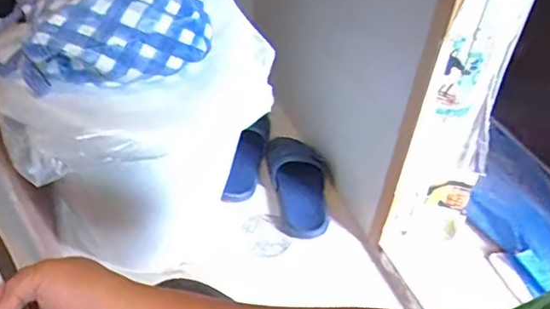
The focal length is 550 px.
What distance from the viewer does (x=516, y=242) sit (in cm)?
105.6

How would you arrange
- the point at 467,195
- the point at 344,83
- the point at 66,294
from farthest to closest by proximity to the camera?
the point at 344,83, the point at 467,195, the point at 66,294

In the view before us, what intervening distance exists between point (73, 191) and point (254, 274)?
384 millimetres

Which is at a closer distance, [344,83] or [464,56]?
[464,56]

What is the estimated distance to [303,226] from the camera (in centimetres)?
112.5

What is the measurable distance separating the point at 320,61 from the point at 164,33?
0.707 metres

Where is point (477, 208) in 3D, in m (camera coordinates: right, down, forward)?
(0.402, 0.107, 1.118)

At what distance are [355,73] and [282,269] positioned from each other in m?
0.513

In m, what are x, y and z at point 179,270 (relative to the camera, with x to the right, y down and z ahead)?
(-0.180, 0.219, 1.030)

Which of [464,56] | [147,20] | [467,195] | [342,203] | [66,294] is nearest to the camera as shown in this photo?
[66,294]

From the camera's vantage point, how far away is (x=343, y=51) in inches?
48.96

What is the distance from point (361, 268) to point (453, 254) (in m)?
0.184

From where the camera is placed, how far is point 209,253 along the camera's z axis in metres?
1.050

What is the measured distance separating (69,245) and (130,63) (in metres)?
0.518

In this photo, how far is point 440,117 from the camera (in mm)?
902

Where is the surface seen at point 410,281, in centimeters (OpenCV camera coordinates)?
(28.0, 26.3, 115.2)

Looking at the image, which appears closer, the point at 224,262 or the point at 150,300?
the point at 150,300

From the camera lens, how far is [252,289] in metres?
1.060

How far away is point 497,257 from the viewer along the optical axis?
106.2 cm

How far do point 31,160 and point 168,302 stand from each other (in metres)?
0.380

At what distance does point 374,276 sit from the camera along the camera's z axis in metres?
1.096

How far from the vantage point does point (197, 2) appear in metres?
0.708

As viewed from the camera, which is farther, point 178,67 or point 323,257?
point 323,257
